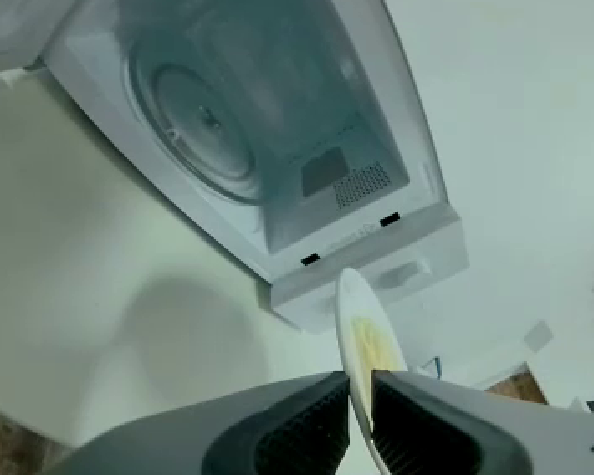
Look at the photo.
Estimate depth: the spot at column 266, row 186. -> 379 mm
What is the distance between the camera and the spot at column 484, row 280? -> 905 mm
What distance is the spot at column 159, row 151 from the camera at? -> 227 mm
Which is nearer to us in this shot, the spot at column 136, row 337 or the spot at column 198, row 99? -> the spot at column 136, row 337
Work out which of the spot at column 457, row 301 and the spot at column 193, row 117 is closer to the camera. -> the spot at column 193, row 117
